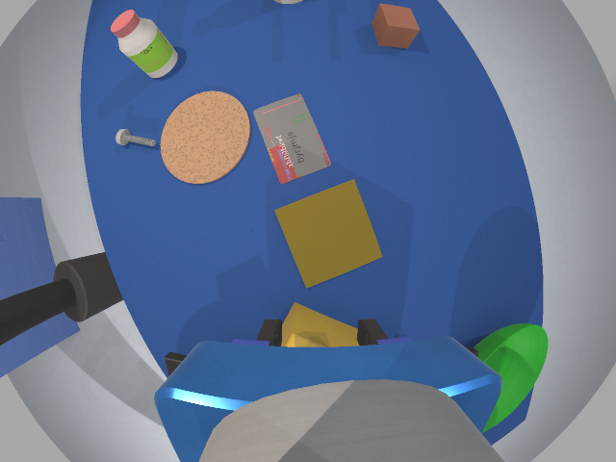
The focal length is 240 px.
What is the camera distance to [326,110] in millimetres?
230

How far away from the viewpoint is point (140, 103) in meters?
0.221

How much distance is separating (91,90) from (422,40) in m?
0.471

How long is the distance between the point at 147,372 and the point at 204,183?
129.5 centimetres

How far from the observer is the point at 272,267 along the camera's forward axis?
9.45 inches

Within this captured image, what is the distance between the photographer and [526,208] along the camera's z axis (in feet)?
0.806

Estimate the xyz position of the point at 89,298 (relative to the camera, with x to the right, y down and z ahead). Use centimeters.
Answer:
(-29.3, 9.1, 22.5)

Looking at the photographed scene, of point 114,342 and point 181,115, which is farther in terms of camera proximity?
point 114,342

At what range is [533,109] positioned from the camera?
0.897 metres

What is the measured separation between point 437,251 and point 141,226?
13.23 inches

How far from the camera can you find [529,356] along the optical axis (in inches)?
8.86

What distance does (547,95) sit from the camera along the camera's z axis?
0.892m

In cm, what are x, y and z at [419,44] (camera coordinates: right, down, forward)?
(14.3, -24.0, 22.6)

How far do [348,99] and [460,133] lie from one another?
0.141 m

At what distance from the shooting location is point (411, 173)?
238 millimetres

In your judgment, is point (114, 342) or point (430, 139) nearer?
point (430, 139)

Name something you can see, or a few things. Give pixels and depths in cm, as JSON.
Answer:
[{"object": "tile", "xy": [329, 233], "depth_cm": 23.6}, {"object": "bolt", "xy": [126, 137], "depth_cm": 21.1}, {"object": "card", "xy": [292, 139], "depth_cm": 23.1}, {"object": "bowl", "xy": [513, 364], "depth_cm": 24.5}, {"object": "coaster", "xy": [205, 137], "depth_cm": 22.4}, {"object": "cube", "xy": [395, 26], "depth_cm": 18.6}]
